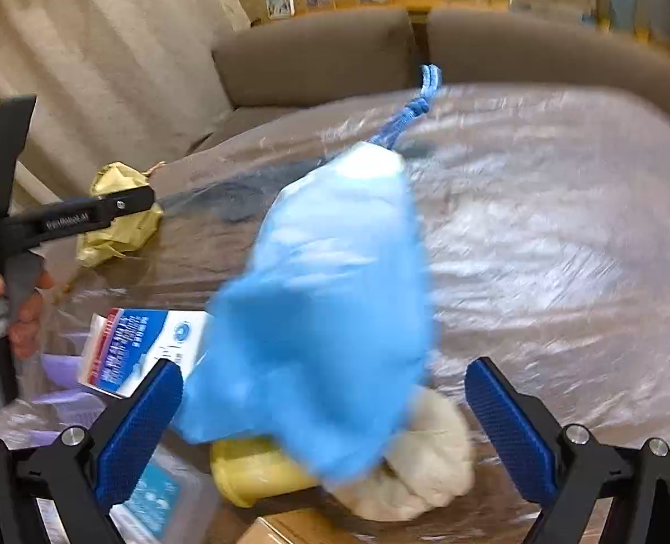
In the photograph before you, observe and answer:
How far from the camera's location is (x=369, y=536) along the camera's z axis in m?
0.11

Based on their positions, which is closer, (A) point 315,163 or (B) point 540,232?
(B) point 540,232

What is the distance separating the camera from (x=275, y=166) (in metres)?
0.26

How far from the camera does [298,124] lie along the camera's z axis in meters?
0.28

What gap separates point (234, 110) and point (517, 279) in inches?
65.02

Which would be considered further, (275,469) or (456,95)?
(456,95)

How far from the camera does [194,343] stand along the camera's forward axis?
0.447 ft

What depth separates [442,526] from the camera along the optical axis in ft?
0.33

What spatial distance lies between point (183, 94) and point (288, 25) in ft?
1.84

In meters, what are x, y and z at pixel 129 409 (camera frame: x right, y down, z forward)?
(-0.055, 0.037, 0.075)

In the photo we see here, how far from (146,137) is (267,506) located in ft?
4.89

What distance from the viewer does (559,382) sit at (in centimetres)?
12.1

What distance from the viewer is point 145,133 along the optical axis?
120.3 cm

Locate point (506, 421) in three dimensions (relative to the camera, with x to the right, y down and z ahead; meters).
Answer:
(0.047, 0.041, 0.080)

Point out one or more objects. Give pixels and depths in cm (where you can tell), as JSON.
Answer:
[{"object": "blue plastic bag", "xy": [321, 316]}, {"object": "white crumpled wad", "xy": [428, 462]}, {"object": "printed packet", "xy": [142, 346], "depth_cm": 14.5}, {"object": "yellow container", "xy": [254, 468], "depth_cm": 10.1}, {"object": "clear plastic box", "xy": [165, 507]}]

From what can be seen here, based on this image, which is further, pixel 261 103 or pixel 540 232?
pixel 261 103

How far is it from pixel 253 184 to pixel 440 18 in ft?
2.75

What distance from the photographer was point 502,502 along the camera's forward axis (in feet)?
0.33
